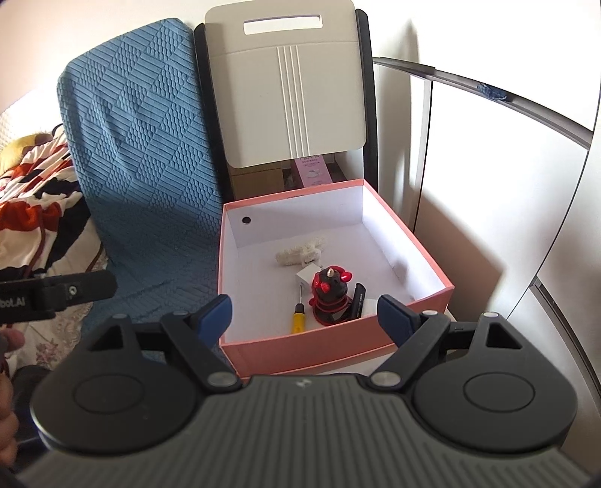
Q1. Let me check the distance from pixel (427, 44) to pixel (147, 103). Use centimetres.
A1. 57 centimeters

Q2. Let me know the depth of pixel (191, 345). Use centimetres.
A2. 7 centimeters

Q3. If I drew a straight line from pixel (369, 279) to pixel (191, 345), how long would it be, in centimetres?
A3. 48 centimeters

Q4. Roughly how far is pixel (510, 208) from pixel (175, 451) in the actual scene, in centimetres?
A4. 49 centimeters

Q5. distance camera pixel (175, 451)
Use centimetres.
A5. 3 centimeters

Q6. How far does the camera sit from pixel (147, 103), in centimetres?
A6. 43 centimeters

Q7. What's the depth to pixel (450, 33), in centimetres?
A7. 36 centimeters

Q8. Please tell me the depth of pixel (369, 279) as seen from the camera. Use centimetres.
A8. 52 centimeters

